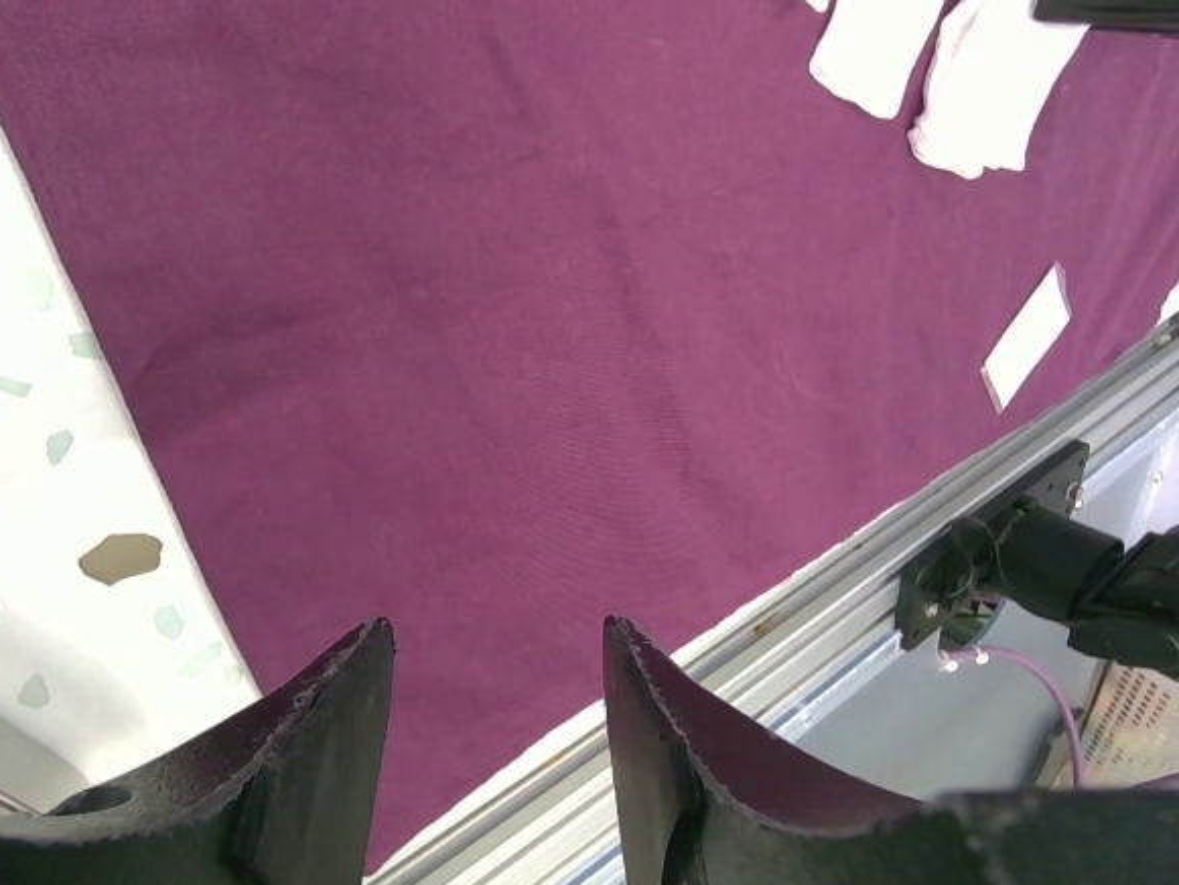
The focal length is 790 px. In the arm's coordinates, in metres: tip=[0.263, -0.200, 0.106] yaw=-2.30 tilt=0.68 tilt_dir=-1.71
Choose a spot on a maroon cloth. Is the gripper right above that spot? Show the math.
Maroon cloth: at (522, 319)
Spot straight below the gripper: (320, 452)
Error right in the picture ≈ 0.066 m
Error up in the picture ≈ 0.027 m
Picture right, in the arm's axes = (cos(yaw), sin(yaw)) = (cos(-2.30), sin(-2.30)) = (-0.666, -0.746)
Picture up, in the arm's axes = (-sin(yaw), cos(yaw)) = (0.746, -0.666)
Move = error right × picture right + error up × picture up = 0.066 × (-0.666, -0.746) + 0.027 × (0.746, -0.666) = (-0.024, -0.067) m
Target = tip + move = (0.263, -0.200) + (-0.024, -0.067) = (0.239, -0.267) m
Length of the move = √((-0.024)² + (-0.067)²) = 0.071 m
Lined up (within 0.02 m)? 0.071 ≥ 0.02, so no
